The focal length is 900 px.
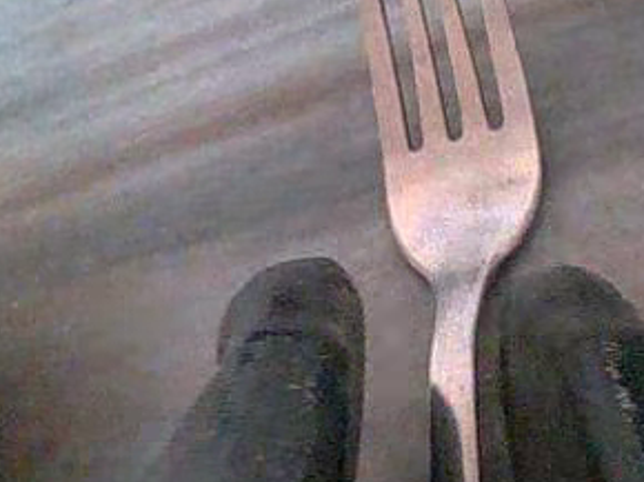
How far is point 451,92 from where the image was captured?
13.4 cm

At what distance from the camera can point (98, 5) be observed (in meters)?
0.219

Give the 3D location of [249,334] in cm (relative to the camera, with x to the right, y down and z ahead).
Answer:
(-0.7, 0.9, 8.3)

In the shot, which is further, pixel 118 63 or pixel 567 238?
pixel 118 63

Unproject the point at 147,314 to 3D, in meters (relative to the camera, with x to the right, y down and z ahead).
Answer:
(-0.026, 0.011, 0.138)

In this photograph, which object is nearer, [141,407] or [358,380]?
[358,380]

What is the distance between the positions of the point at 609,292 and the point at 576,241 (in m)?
0.012

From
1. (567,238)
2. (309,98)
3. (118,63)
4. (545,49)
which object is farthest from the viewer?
(118,63)

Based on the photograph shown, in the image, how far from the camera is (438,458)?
0.330 feet

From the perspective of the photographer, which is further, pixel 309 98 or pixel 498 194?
pixel 309 98

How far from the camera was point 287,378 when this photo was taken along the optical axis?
74 millimetres

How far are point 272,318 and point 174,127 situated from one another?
3.49 inches

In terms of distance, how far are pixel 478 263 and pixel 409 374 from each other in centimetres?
1.7

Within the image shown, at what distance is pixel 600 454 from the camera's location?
67 mm

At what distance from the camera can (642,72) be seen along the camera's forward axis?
0.395 feet

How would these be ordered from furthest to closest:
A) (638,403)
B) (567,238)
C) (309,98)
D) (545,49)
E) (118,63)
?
(118,63) → (309,98) → (545,49) → (567,238) → (638,403)

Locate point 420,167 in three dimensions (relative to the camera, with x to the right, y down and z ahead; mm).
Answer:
(14, -10, 126)

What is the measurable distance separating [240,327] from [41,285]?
8.0cm

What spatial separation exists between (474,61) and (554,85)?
0.59 inches

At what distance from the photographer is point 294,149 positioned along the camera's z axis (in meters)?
0.146

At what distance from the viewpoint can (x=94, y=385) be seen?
5.27 inches

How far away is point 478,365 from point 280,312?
0.103 feet

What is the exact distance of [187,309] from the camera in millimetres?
135
